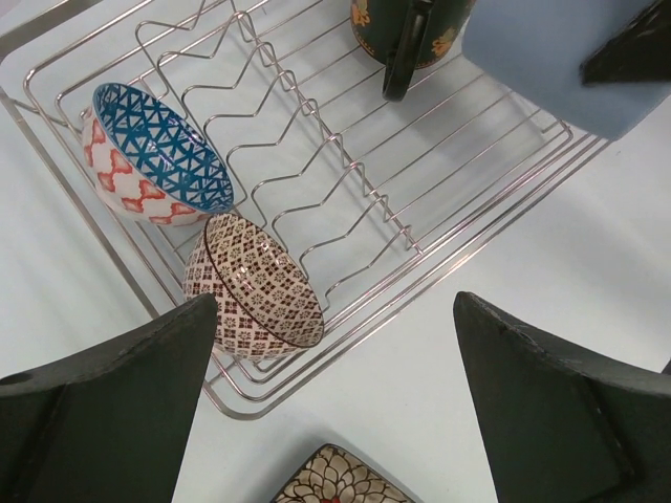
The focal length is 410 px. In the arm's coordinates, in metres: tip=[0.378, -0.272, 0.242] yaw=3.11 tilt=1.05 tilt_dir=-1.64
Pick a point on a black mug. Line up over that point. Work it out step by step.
Black mug: pixel (406, 34)
Where the gripper would land: (321, 315)
Error right in the image ≈ 0.059 m
Error up in the image ≈ 0.201 m
Image right, in the arm's axes = (cos(yaw), sin(yaw)) = (cos(3.11), sin(3.11)) = (-1.000, 0.032)
Image up, in the arm's axes = (-sin(yaw), cos(yaw)) = (-0.032, -1.000)
Move = error right · image right + error up · image up = 0.059 · (-1.000, 0.032) + 0.201 · (-0.032, -1.000) = (-0.065, -0.199) m
New position = tip + move = (0.378, -0.272) + (-0.065, -0.199) = (0.313, -0.471) m
Length of the move = √((-0.065)² + (-0.199)²) = 0.209 m
Lined up to begin with (within 0.02 m)? 0.209 ≥ 0.02, so no
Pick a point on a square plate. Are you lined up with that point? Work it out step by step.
Square plate: pixel (333, 476)
Where the gripper would land: (321, 315)
Error right in the image ≈ 0.011 m
Error up in the image ≈ -0.135 m
Image right, in the arm's axes = (cos(yaw), sin(yaw)) = (cos(3.11), sin(3.11)) = (-1.000, 0.032)
Image up, in the arm's axes = (-sin(yaw), cos(yaw)) = (-0.032, -1.000)
Move = error right · image right + error up · image up = 0.011 · (-1.000, 0.032) + (-0.135) · (-0.032, -1.000) = (-0.007, 0.135) m
New position = tip + move = (0.378, -0.272) + (-0.007, 0.135) = (0.371, -0.137) m
Length of the move = √((-0.007)² + 0.135²) = 0.135 m
Lined up (within 0.02 m)? 0.135 ≥ 0.02, so no
